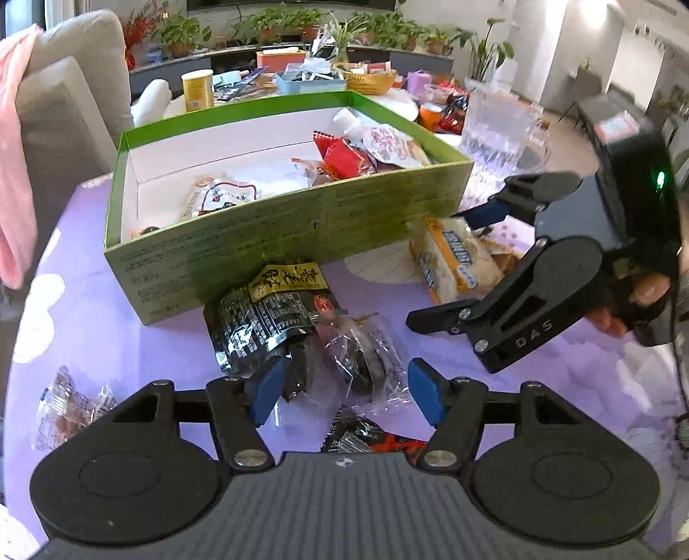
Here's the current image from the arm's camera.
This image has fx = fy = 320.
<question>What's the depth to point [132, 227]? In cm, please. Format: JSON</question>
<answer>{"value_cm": 22.2}</answer>
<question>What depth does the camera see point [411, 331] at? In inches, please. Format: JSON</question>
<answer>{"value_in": 8.1}</answer>
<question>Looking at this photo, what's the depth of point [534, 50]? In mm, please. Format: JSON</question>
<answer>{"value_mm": 2574}</answer>
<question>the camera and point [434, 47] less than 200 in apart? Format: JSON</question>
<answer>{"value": true}</answer>
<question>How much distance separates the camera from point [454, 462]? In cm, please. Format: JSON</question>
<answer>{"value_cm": 5.7}</answer>
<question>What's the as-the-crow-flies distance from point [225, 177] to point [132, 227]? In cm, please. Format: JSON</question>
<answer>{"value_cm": 11.6}</answer>
